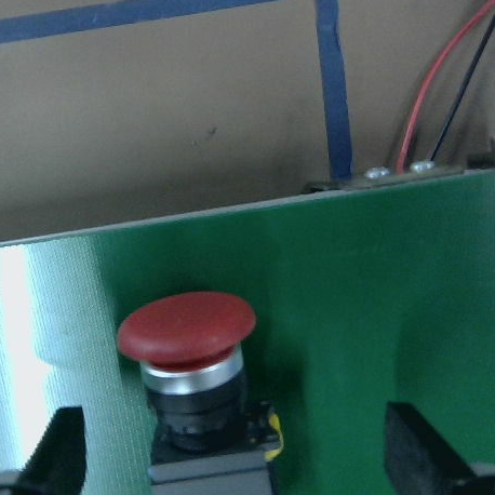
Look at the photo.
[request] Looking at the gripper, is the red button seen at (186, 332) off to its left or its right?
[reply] Going by the photo, left.
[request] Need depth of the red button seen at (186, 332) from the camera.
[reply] The depth is 14.0 centimeters.
